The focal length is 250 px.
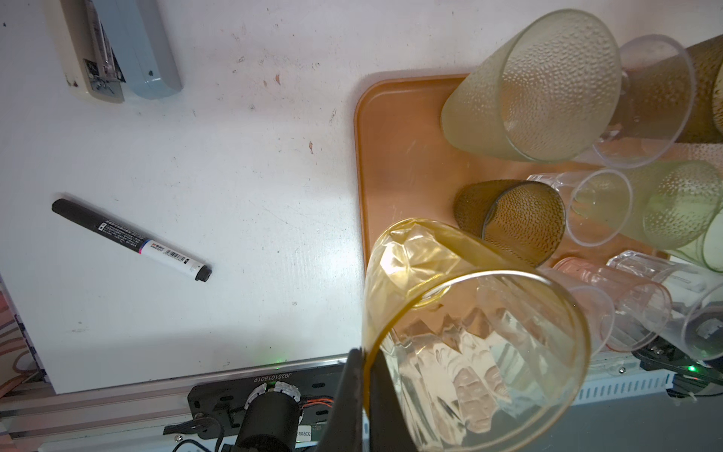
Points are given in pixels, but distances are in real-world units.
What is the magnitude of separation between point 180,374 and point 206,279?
12.9 cm

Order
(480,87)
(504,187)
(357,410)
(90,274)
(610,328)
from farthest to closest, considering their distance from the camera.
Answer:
(90,274)
(610,328)
(504,187)
(480,87)
(357,410)

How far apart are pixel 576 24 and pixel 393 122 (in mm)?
143

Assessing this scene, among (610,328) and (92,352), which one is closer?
(610,328)

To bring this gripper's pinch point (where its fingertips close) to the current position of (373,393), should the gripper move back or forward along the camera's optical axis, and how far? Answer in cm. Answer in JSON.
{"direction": "back", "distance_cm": 2.3}

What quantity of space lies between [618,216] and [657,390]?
35.4 cm

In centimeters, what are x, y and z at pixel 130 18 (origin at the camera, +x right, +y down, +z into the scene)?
(-17.4, -14.2, 18.8)

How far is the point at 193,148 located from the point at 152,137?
0.04 meters

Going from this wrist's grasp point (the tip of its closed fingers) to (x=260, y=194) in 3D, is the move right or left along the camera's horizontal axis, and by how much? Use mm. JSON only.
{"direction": "left", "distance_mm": 105}

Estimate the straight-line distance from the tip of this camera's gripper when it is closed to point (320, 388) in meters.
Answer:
0.27

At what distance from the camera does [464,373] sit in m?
0.13

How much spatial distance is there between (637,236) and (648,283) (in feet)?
0.15

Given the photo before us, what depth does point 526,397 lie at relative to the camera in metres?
0.11

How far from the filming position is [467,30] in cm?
24.3

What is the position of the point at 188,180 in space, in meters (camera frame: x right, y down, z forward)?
(-0.174, -0.038, 0.251)

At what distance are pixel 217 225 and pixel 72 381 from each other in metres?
0.25

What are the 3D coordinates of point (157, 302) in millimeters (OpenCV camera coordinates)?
(-227, 82, 277)

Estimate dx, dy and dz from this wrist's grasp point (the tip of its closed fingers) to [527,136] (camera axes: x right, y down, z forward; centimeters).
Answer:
(10.4, -10.1, 6.4)

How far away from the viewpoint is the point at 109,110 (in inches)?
9.04

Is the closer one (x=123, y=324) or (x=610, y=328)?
(x=610, y=328)

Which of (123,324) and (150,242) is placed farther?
(123,324)

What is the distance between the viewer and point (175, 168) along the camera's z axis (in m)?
0.25

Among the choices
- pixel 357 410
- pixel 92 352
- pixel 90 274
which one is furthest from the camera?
pixel 92 352

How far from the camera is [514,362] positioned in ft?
0.39

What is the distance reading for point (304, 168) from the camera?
25.8 centimetres

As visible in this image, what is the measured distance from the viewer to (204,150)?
245mm

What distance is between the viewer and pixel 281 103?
0.24 metres
